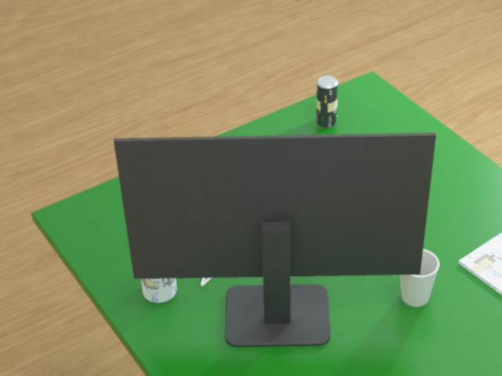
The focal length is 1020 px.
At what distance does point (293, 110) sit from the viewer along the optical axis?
2732mm

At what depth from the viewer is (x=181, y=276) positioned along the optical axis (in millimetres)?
2097

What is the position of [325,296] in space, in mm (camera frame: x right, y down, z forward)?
(161, 234, 2206)

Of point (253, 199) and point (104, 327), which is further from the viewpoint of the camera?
point (104, 327)

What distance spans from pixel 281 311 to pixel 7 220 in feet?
5.564

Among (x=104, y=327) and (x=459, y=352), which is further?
(x=104, y=327)

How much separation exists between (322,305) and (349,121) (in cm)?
66.6

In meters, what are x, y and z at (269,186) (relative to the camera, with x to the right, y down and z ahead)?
(0.035, -0.004, 1.934)

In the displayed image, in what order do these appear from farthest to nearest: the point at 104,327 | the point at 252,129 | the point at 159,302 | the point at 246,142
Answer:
the point at 104,327 > the point at 252,129 > the point at 159,302 > the point at 246,142

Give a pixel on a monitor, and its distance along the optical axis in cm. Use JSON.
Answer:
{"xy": [276, 218], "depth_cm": 199.0}

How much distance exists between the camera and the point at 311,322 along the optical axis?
2.151 m

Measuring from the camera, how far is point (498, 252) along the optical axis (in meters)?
2.292

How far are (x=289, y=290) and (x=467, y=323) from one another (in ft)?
1.282

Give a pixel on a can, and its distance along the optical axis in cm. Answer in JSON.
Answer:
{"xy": [326, 102], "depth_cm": 260.9}

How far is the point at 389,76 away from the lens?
414.0 cm

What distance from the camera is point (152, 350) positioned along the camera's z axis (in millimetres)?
2118

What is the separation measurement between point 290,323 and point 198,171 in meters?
0.434

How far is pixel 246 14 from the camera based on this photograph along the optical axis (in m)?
4.530

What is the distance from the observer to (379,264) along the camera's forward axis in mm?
2070
